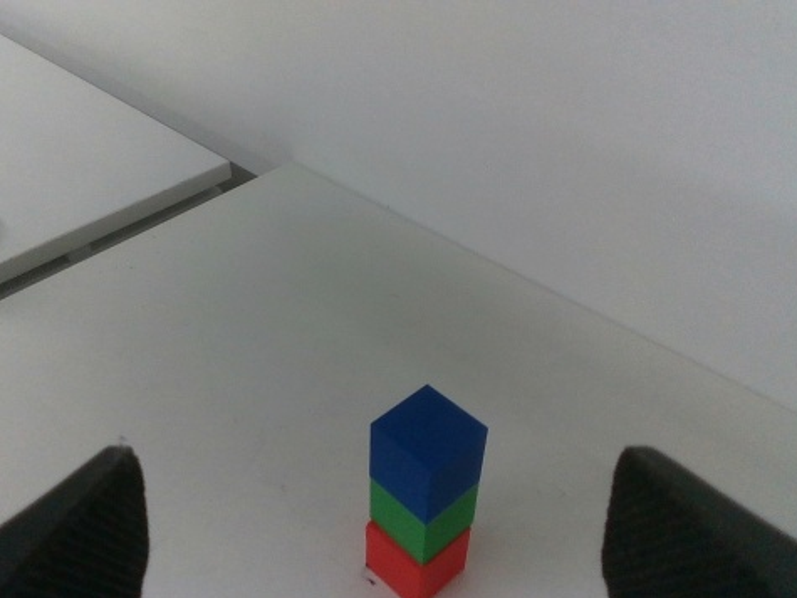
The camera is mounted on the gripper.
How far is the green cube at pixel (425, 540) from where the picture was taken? 0.468 m.
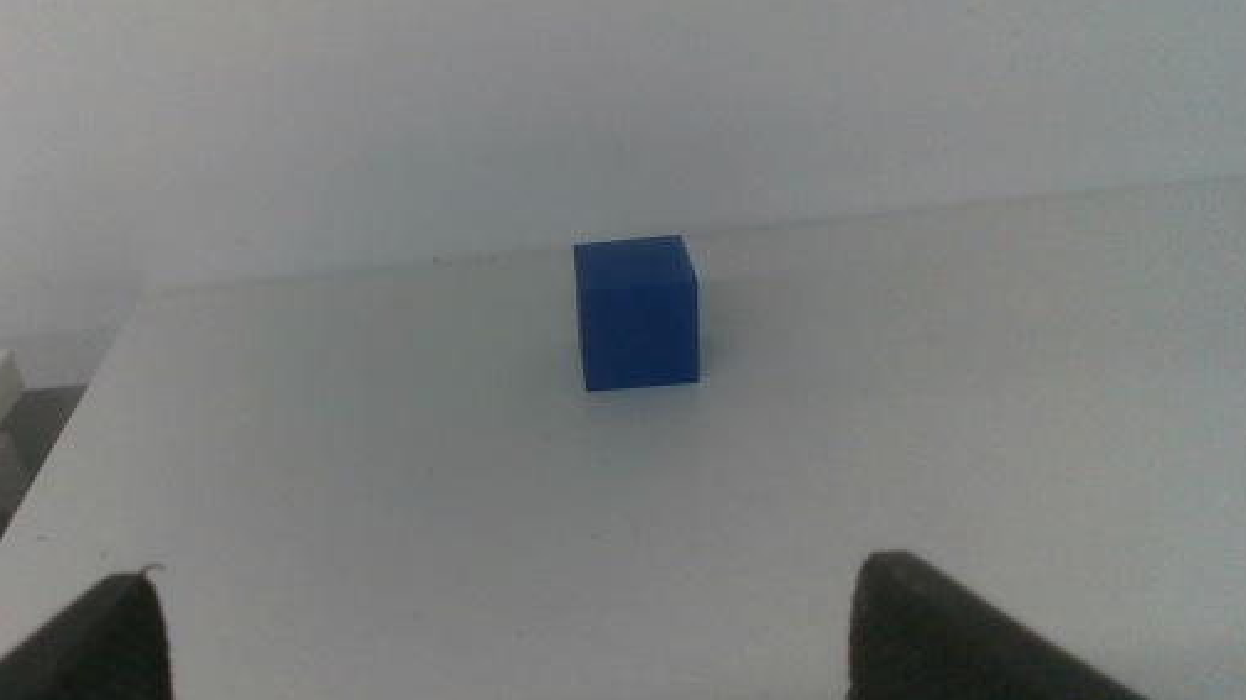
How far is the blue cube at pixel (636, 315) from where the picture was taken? 0.491 m.
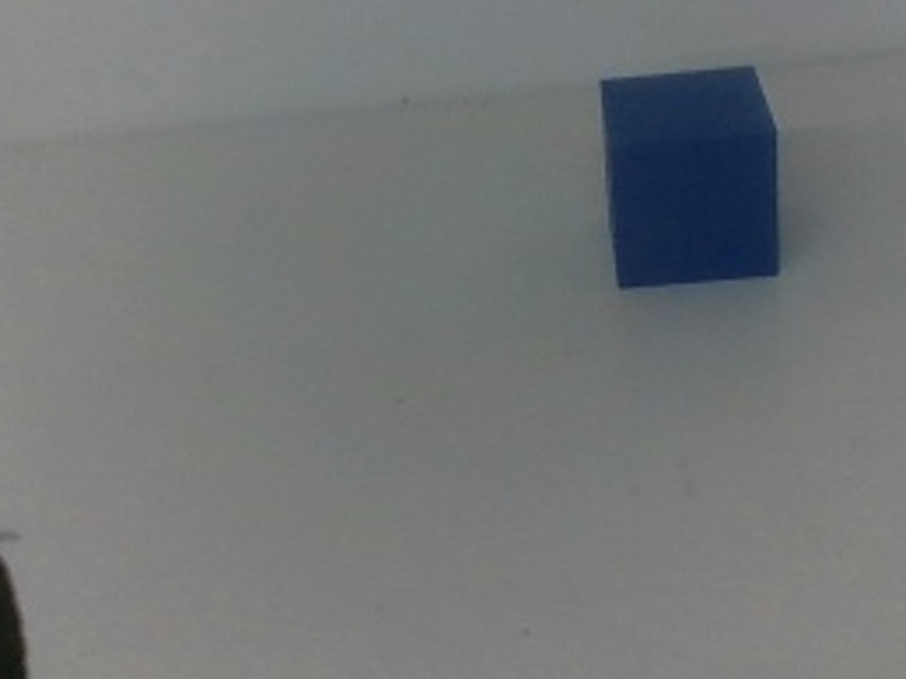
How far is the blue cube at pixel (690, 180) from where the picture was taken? 0.491 m.
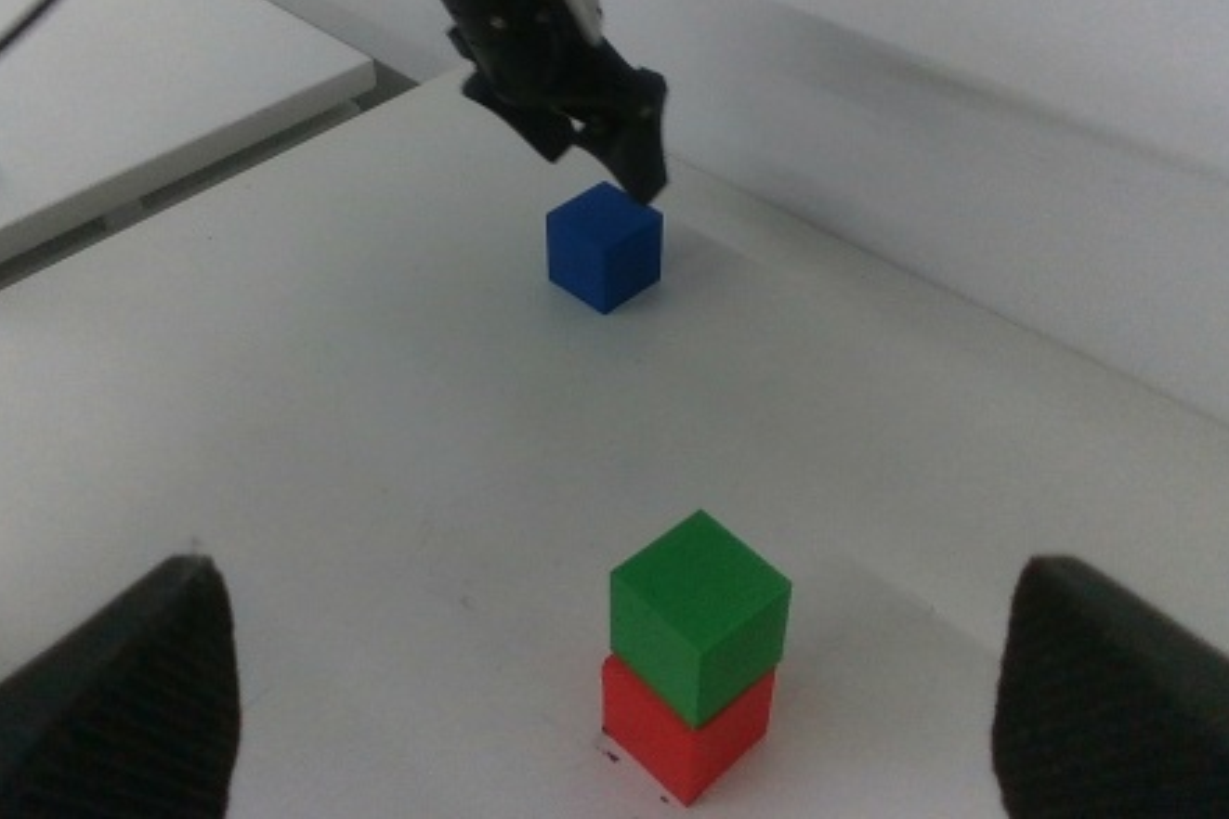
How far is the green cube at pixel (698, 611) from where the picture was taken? 0.464 m.
